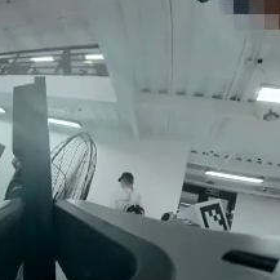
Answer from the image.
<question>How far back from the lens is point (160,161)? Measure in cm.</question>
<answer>around 372.8 centimeters</answer>
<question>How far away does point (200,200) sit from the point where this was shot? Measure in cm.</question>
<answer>around 565.4 centimeters</answer>
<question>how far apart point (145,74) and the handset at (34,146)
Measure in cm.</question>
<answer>around 260.5 centimeters</answer>
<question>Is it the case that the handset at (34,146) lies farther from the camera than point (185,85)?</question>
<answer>no</answer>
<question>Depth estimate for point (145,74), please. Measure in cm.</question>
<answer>around 255.9 centimeters</answer>
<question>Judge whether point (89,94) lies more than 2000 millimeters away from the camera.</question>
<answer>yes</answer>
